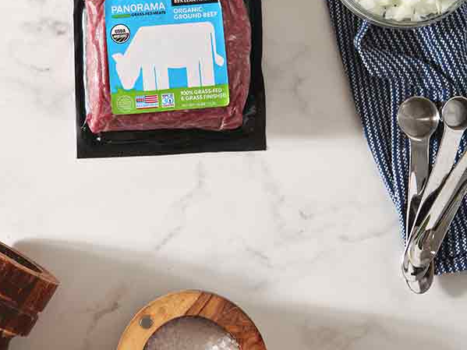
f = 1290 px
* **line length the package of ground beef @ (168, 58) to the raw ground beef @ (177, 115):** 4.8 cm
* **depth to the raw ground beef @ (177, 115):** 106.1 cm
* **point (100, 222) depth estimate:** 108.3 cm
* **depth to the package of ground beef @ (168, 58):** 105.8 cm
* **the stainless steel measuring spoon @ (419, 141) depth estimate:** 106.6 cm
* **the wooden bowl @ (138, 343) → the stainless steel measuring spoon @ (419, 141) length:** 28.2 cm
